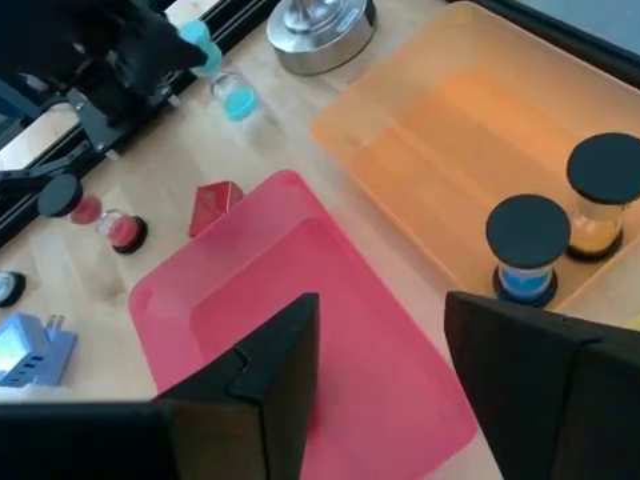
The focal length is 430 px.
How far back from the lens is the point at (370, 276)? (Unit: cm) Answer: 37.8
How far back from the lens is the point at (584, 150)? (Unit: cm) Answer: 25.0
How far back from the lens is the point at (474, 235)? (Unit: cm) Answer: 35.7
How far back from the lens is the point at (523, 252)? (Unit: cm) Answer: 23.8
